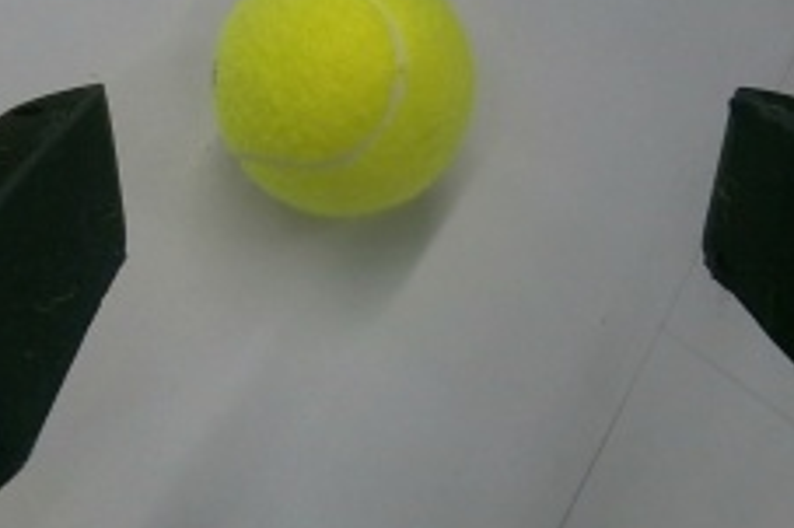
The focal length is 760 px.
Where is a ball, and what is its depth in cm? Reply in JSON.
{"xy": [348, 82], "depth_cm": 16.5}
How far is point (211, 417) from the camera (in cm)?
18.6
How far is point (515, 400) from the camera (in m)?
0.20
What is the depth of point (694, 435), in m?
0.21
